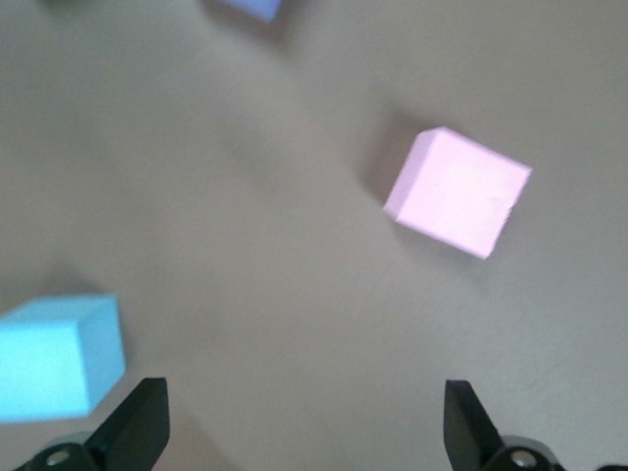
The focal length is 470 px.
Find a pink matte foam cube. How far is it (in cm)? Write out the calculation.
Pixel: (456, 190)
Edges: (434, 237), (478, 144)
Span in the image = √((478 − 434)² + (237 − 144)²) = 103 px
Real span ≈ 6.1 cm
Depth = focal length × real span ÷ span in the image = 470 × 6.1 ÷ 103 = 27.8 cm
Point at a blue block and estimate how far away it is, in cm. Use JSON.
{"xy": [53, 356], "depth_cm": 28.7}
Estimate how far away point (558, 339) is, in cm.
36.5
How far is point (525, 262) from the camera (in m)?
0.354
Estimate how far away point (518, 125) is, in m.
0.337
